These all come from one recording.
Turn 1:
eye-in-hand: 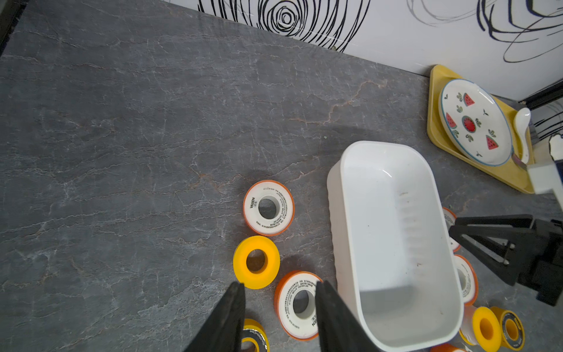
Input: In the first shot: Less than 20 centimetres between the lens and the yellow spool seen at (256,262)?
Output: No.
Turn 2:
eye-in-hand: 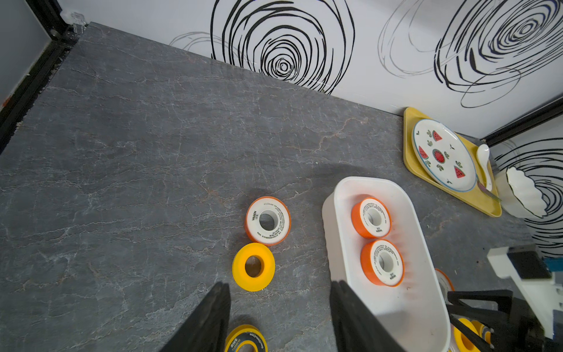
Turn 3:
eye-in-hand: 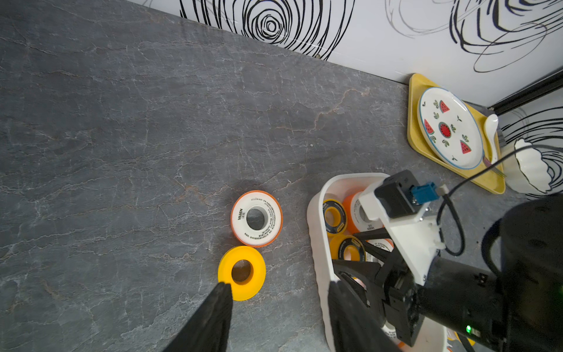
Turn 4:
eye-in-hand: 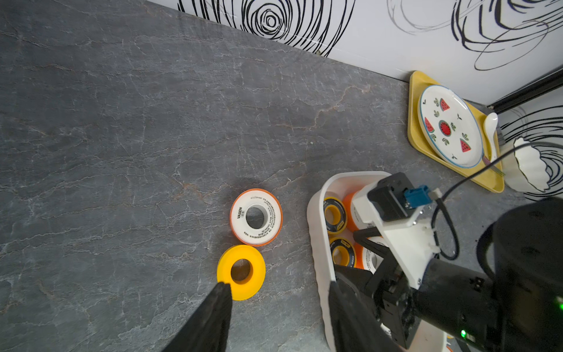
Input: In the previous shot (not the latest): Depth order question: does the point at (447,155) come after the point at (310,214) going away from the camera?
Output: Yes.
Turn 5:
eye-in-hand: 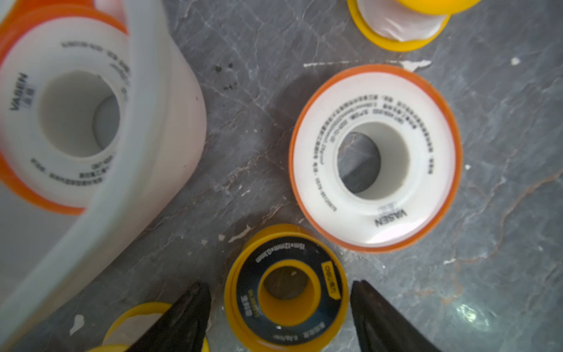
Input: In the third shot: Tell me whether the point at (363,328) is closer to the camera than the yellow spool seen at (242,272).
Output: Yes.
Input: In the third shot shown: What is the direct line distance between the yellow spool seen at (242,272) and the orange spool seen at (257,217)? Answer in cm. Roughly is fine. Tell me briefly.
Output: About 7 centimetres.
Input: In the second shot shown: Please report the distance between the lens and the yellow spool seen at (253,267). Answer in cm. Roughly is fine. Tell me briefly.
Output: That's 29 centimetres.
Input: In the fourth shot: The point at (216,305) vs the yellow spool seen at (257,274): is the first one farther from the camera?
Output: No.
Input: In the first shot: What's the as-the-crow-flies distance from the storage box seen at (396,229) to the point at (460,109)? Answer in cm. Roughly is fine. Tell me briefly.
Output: ~35 centimetres
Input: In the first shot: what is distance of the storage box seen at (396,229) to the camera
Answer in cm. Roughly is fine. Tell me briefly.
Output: Somewhere near 33 centimetres.
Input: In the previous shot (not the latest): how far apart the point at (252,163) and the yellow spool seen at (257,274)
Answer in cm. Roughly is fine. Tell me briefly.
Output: 15 centimetres
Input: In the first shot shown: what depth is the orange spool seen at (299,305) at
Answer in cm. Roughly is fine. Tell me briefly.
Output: Looks like 27 centimetres.
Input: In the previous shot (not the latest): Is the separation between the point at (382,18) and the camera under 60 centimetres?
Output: Yes.
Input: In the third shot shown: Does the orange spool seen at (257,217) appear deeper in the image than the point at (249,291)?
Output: Yes.
